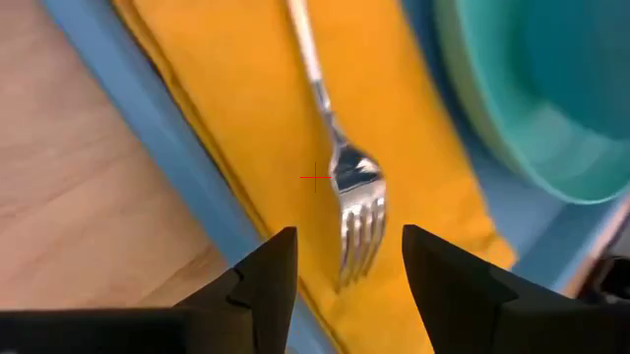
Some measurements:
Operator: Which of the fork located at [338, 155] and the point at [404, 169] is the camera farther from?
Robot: For the fork located at [338, 155] versus the point at [404, 169], the deeper object is the point at [404, 169].
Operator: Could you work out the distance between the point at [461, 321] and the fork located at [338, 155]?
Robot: Going straight from the point at [461, 321] to the fork located at [338, 155] covers 7.5 cm.
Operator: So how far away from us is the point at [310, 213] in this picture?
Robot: The point at [310, 213] has a depth from the camera of 13.5 cm.
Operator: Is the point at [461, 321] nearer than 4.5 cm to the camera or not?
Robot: no
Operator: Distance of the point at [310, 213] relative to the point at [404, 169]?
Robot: The actual distance between the point at [404, 169] and the point at [310, 213] is close to 5.6 cm.
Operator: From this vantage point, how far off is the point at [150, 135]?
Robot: Along the camera's viewing axis, the point at [150, 135] is 10.0 cm out.
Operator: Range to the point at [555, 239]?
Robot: The camera sees the point at [555, 239] at a depth of 23.1 cm.
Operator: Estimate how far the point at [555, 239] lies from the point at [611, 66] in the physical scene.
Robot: The distance of the point at [611, 66] from the point at [555, 239] is about 13.5 cm.
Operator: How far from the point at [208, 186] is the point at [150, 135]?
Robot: The point at [208, 186] lies at a distance from the point at [150, 135] of about 2.4 cm.
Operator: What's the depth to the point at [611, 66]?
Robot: The point at [611, 66] has a depth from the camera of 14.4 cm.
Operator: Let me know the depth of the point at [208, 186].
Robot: The point at [208, 186] sits 11.0 cm from the camera.
